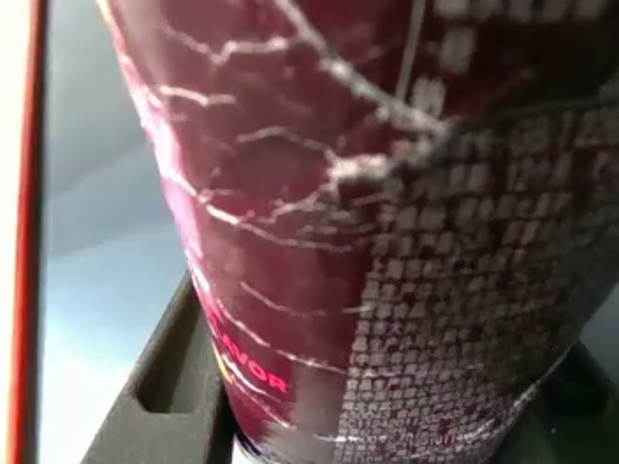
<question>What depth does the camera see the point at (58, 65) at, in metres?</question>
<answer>0.305 m</answer>
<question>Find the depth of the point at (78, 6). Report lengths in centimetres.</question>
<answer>33.8 cm</answer>
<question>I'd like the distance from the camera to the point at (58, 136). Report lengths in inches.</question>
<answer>10.7 in</answer>
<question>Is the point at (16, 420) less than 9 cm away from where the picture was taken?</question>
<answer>Nope</answer>
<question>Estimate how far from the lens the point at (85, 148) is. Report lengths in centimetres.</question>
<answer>26.7 cm</answer>
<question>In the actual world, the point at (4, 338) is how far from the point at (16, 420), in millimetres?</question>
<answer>34 mm</answer>
